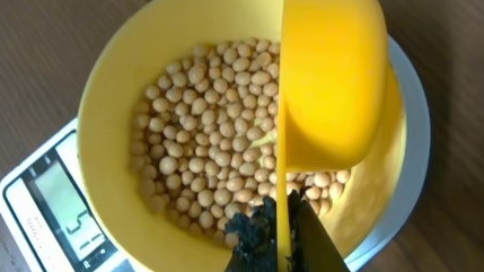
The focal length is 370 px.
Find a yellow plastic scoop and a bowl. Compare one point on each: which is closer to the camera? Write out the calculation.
Yellow plastic scoop: at (334, 41), depth ~ 9.5 cm
Bowl: at (223, 7), depth ~ 16.0 cm
Compare the depths: 9.5 < 16.0
Closer to the camera: yellow plastic scoop
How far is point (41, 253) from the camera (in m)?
0.19
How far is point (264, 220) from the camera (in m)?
0.08
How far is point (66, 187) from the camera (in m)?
0.19
